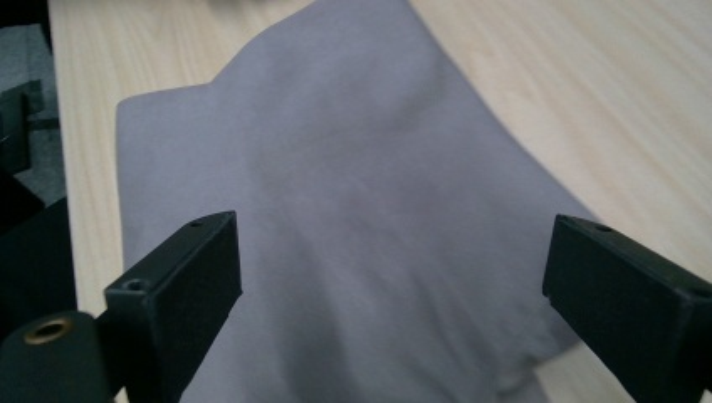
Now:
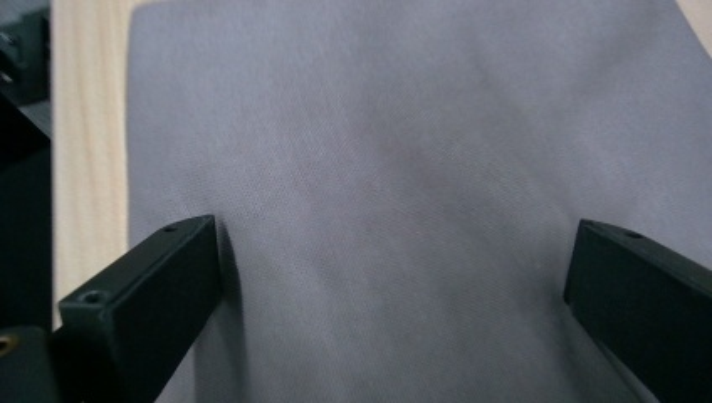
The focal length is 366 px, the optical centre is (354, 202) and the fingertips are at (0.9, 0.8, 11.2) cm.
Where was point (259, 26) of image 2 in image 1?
[201, 107]
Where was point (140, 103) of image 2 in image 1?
[125, 164]
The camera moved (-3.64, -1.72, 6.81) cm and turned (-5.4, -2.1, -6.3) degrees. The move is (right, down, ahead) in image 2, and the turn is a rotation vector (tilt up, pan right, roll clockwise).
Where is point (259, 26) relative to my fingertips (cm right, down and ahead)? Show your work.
In image 1: (201, 107)
Lens distortion: small
Corrected for the turn = (201, 107) rotated by (5.4, 2.1, 6.3) degrees = (225, 55)
Shift in x = 225 - 259 = -34 px
Pixels from centre = 225 - 354 = -129 px
Depth = (focal length * move right - pixels from centre * move ahead) / shift = (366 * (-3.64) - (-129) * 6.81) / (-34) = (-1332.24 - (-878.49)) / (-34) = -453.75 / (-34) = 13.3 cm
Right of the camera = (x - centre x) * depth / focal length = (259 - 354) * 13.3 / 366 = -3.5 cm
Down from the camera = (y - centre y) * depth / focal length = (26 - 202) * 13.3 / 366 = -6.4 cm
Offset = (right, down, depth) - fingertips = (-3.5, -6.4, 13.3) - (0.9, 0.8, 11.2) = (-4.4, -7.2, 2.1) cm
Would closing now pinch that exact spot? no
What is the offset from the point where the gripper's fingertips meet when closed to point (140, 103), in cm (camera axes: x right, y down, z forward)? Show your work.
In image 1: (125, 164)
Lens distortion: small
Corrected for the turn = (125, 164) rotated by (5.4, 2.1, 6.3) degrees = (147, 106)
Shift in x = 147 - 140 = 7 px, too small to triangulate
Depth: about 13.2 cm
Right of the camera = (x - centre x) * depth / focal length = (140 - 354) * 13.2 / 366 = -7.7 cm
Down from the camera = (y - centre y) * depth / focal length = (103 - 202) * 13.2 / 366 = -3.6 cm
Offset = (right, down, depth) - fingertips = (-7.7, -3.6, 13.2) - (0.9, 0.8, 11.2) = (-8.6, -4.4, 2.0) cm
Would closing now pinch that exact spot? no
